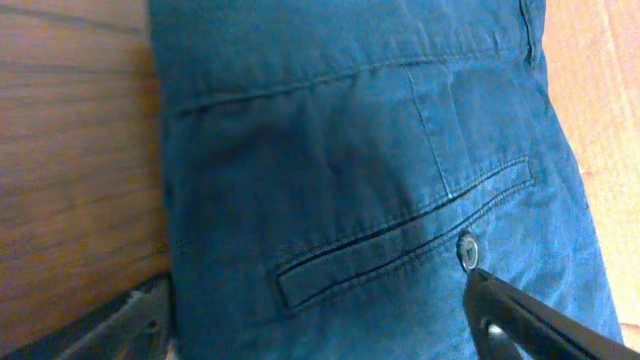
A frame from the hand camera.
**Question:** If the aim is to nudge the small button at x=467, y=244 so it ends up nearer the welt pocket, should the gripper contact the small button at x=467, y=244 on its right or left side from the camera's perspective?
**Answer:** Right.

**Question:** Is it false or true that the welt pocket lies on the side of the small button at x=467, y=244 opposite the right?
**Answer:** True.

